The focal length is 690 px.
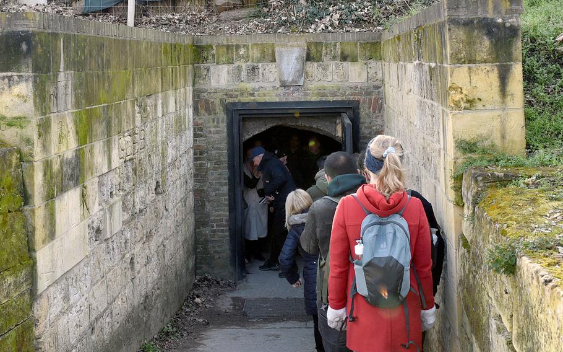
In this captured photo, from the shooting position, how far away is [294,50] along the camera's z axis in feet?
31.1

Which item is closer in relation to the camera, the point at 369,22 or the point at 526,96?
the point at 526,96

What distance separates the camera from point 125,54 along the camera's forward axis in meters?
5.91

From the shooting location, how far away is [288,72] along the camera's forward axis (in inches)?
376

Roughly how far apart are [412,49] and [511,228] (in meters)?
3.24

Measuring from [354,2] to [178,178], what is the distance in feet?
19.8

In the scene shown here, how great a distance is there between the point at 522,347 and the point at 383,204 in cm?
113

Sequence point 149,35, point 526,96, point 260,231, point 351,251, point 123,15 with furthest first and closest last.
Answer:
point 123,15 → point 260,231 → point 149,35 → point 526,96 → point 351,251

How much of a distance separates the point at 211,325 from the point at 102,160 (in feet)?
11.6

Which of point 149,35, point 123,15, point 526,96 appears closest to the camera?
point 526,96

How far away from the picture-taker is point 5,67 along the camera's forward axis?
398cm

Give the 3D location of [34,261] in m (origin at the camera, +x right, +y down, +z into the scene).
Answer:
(-1.44, 0.49, 3.99)

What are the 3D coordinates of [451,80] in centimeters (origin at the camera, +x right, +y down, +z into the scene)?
(105, -59, 423)

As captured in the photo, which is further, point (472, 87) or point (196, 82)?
point (196, 82)

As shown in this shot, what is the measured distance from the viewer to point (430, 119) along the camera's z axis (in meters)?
5.10

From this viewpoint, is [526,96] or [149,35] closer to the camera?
[526,96]

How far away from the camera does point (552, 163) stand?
408cm

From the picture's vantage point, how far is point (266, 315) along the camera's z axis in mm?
8578

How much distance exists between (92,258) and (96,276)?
0.17 metres

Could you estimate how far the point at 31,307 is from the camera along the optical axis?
157 inches

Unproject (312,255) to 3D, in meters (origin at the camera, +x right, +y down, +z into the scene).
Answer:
(0.24, 0.59, 5.17)

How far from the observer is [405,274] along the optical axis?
3596 mm

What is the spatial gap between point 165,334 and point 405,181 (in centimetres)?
438
